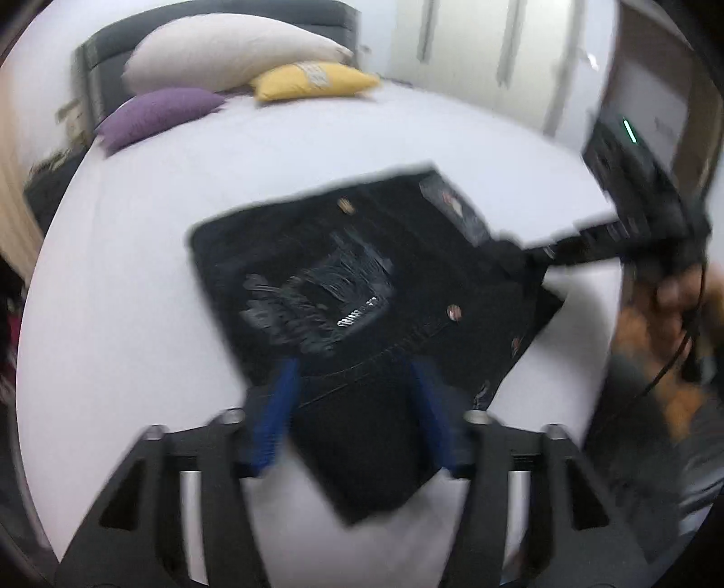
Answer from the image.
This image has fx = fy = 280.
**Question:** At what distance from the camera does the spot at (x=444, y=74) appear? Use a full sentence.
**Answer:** The camera sees the spot at (x=444, y=74) at a depth of 217.7 centimetres.

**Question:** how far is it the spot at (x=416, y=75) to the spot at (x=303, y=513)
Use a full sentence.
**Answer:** The direct distance between the spot at (x=416, y=75) and the spot at (x=303, y=513) works out to 349.9 centimetres.

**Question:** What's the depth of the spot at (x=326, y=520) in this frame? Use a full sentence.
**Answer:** Measured from the camera, the spot at (x=326, y=520) is 11.9 centimetres away.

